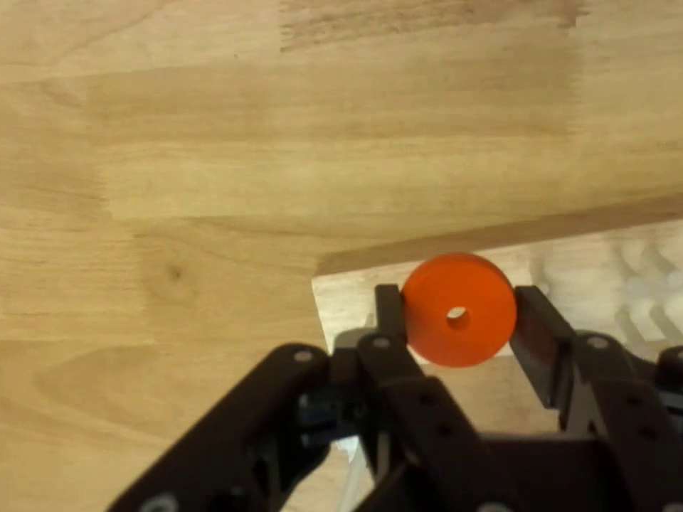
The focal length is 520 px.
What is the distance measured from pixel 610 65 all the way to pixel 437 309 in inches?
5.46

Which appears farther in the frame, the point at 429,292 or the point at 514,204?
the point at 514,204

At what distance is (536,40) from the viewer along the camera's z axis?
221 millimetres

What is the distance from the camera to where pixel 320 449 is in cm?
12.0

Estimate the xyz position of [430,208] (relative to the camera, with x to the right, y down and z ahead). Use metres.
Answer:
(0.043, -0.023, 0.252)

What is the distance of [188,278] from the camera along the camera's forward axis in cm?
29.9

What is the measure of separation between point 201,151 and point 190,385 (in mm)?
141

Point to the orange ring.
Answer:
(458, 281)

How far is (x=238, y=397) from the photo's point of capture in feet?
0.342

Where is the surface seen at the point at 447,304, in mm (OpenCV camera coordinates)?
(33, 15, 161)

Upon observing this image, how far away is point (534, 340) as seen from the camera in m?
0.146

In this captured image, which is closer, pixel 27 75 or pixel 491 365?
pixel 491 365

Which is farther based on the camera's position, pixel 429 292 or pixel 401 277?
pixel 401 277

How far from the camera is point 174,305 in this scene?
30.6cm

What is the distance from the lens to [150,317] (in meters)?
0.313

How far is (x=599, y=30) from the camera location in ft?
0.701

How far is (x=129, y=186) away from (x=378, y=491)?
0.832 ft

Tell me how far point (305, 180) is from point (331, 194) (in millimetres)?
15
